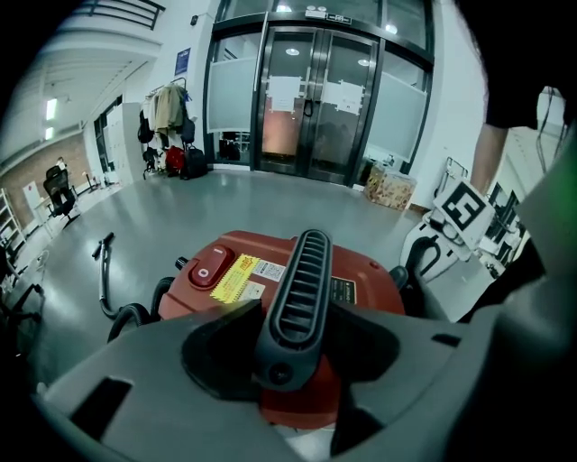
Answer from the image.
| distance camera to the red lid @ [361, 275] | 14.1 cm |
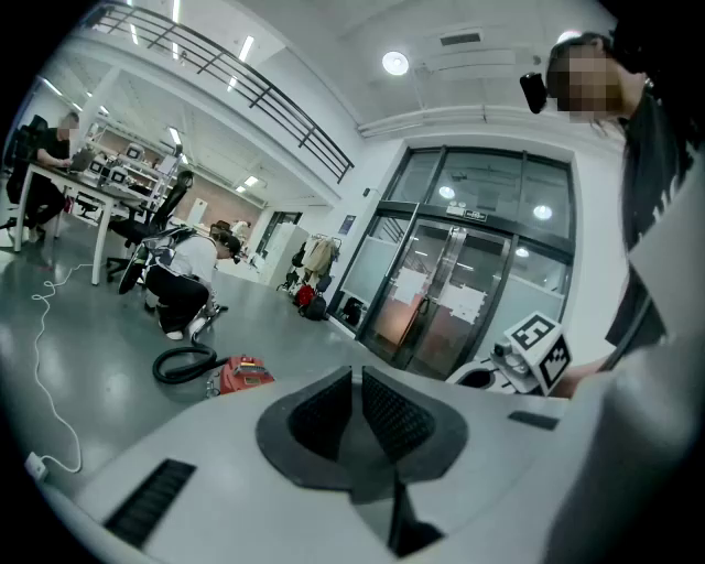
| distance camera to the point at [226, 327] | 136.1 cm |
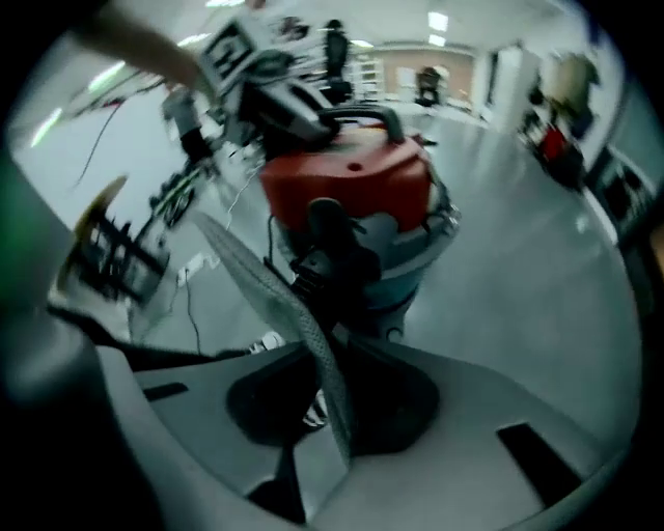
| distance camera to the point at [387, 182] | 12.0 cm |
